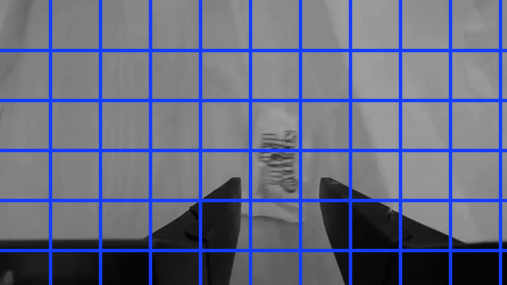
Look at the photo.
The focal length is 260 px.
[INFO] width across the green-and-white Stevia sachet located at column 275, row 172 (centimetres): 3.4
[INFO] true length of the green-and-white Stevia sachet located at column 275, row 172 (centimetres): 5.7
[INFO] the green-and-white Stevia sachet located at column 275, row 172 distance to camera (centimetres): 12.9
